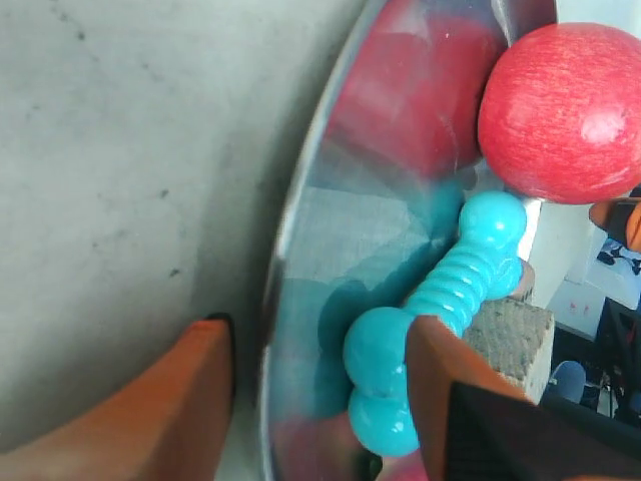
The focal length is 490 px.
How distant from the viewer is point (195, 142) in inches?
3.96

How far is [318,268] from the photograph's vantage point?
0.440 feet

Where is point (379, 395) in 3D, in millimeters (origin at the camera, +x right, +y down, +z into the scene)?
(17, 50, 139)

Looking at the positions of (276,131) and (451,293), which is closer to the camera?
(276,131)

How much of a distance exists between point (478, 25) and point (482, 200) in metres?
0.07

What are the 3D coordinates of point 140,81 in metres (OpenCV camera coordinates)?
(-0.032, -0.024, 0.088)

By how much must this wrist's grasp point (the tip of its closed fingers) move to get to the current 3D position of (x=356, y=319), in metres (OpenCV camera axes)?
(0.010, 0.000, 0.036)

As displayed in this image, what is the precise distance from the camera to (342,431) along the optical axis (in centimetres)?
16.4

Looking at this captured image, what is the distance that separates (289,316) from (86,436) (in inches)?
2.59

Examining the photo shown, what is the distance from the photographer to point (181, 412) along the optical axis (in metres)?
0.08

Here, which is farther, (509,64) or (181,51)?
(509,64)

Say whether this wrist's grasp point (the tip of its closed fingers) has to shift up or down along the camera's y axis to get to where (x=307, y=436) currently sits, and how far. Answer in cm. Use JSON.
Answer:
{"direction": "down", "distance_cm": 3.3}

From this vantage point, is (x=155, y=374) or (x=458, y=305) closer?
(x=155, y=374)

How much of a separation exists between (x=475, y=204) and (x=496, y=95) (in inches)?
1.68

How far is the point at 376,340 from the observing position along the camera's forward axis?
0.14m

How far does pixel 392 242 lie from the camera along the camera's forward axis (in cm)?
16.4

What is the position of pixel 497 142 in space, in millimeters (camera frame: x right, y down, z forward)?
(65, -28, 182)

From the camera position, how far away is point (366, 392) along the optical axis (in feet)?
0.46

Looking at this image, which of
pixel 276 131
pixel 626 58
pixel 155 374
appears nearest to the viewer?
pixel 155 374

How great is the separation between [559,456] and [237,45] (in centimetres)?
9.1

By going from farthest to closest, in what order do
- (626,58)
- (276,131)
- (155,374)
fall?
1. (626,58)
2. (276,131)
3. (155,374)

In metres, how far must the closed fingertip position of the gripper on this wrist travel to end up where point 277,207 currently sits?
0.04

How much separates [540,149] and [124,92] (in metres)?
0.14

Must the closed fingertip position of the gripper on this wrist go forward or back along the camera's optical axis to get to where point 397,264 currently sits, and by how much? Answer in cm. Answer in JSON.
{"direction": "forward", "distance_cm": 5.1}

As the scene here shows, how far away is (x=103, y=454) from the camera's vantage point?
6.2cm

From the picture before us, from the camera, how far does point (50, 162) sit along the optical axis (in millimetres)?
79
